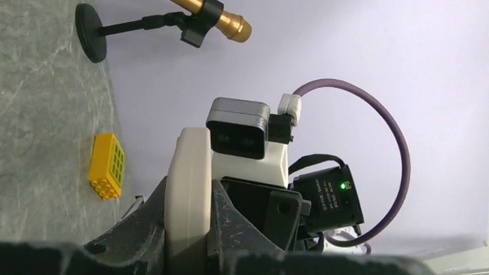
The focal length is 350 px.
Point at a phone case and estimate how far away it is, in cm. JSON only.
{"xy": [189, 181], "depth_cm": 10.3}
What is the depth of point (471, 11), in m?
0.77
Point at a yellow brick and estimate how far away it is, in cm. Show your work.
Pixel: (108, 166)
Endpoints: (103, 199), (110, 133)
Size in pixels = √((110 - 103)² + (199 - 133)²) = 66 px
Physical size ≈ 11.6 cm
Distance = focal length · physical size / size in pixels = 350 · 11.6 / 66 = 61.5 cm
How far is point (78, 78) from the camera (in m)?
0.59
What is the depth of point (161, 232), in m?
0.09
